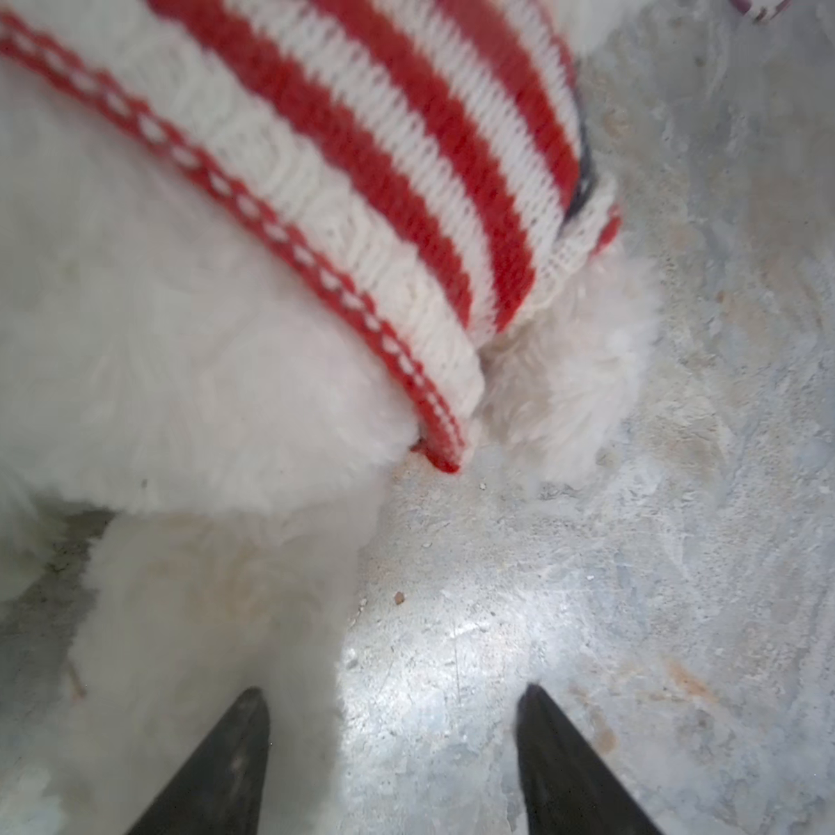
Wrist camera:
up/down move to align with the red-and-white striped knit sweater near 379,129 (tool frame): up: 4in
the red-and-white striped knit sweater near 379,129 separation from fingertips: 4in
